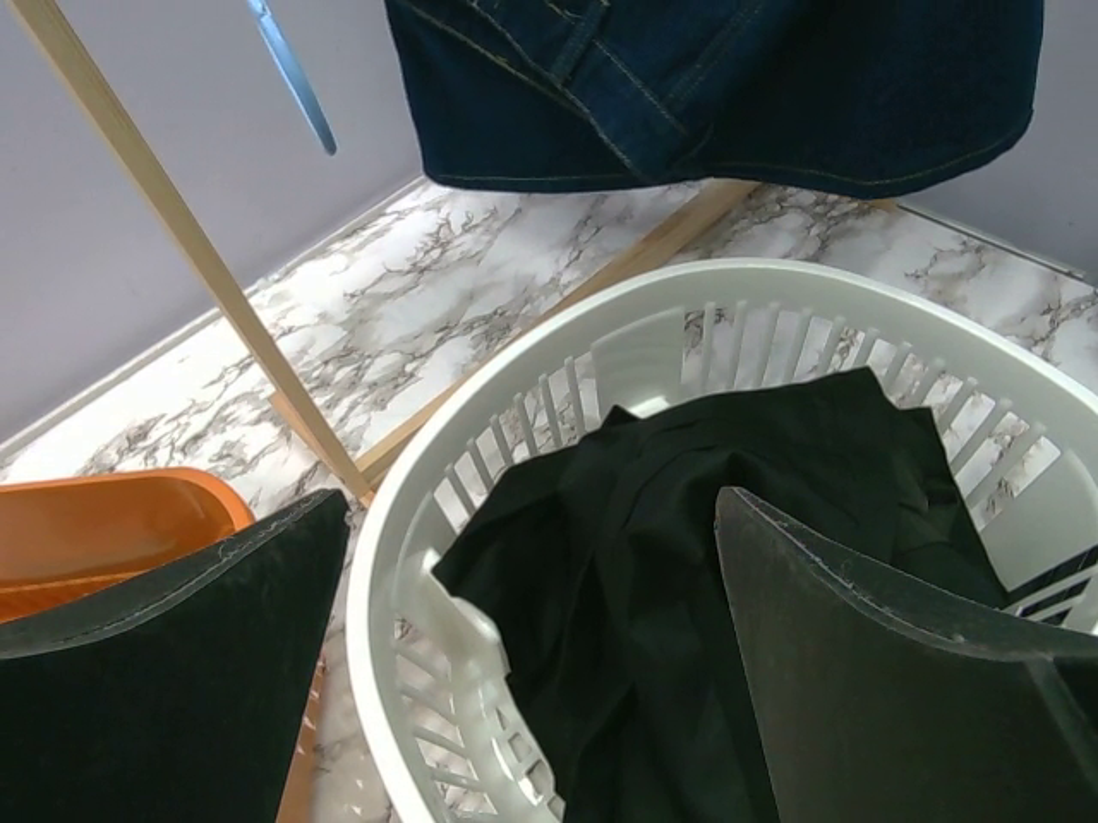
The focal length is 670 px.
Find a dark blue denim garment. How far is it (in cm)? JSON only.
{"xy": [860, 98], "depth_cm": 39.8}
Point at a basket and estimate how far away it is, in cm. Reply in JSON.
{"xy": [680, 333], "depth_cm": 48.1}
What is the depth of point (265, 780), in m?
0.109
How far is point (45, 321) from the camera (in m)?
0.601
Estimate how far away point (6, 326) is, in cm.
58.0
